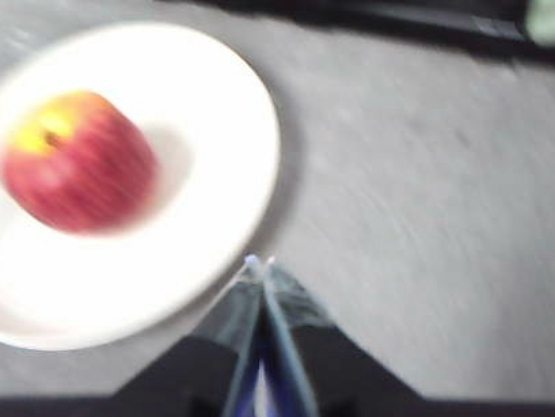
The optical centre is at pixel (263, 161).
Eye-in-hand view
Express the location of the apple relative to the camera as a 3D vector in cm, with the axes being x right, y down, z forward. (-8.6, 0.1, 28.3)
